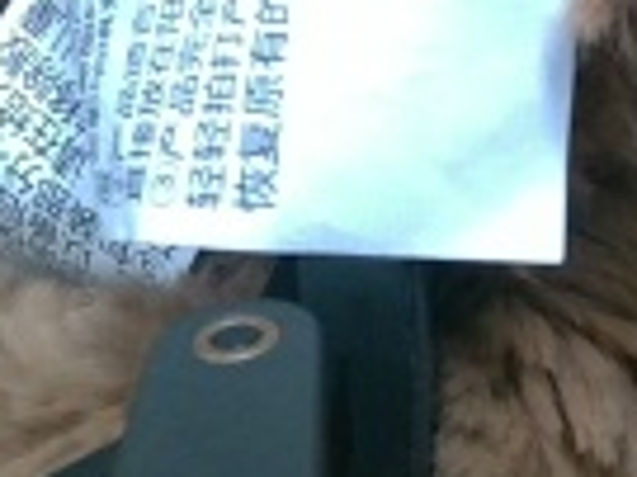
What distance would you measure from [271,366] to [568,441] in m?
0.025

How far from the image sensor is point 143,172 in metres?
0.087

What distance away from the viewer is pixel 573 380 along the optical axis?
8.0cm

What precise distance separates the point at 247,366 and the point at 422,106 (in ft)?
0.072

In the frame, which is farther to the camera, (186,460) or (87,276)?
(87,276)

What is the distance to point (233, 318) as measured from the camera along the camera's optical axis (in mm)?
77

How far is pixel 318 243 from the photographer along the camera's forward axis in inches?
3.13

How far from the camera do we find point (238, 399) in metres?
0.069

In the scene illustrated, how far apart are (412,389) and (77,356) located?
33 millimetres

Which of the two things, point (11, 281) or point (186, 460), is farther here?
point (11, 281)

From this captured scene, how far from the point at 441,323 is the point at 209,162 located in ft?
0.073

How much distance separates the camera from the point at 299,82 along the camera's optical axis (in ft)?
0.261

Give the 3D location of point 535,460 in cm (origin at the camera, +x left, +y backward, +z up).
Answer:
(-1.7, -8.0, -1.7)

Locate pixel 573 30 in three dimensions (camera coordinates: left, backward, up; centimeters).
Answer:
(-1.8, -7.1, 1.5)

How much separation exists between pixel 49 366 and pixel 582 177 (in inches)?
1.97

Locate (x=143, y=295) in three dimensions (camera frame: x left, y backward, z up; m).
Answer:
(0.015, -0.097, -0.005)

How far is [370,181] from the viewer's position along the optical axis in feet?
0.254

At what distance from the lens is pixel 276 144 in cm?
8.1

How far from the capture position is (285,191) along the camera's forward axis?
8.0 centimetres

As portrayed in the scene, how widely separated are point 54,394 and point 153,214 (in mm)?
20

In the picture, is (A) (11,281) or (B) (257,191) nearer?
(B) (257,191)
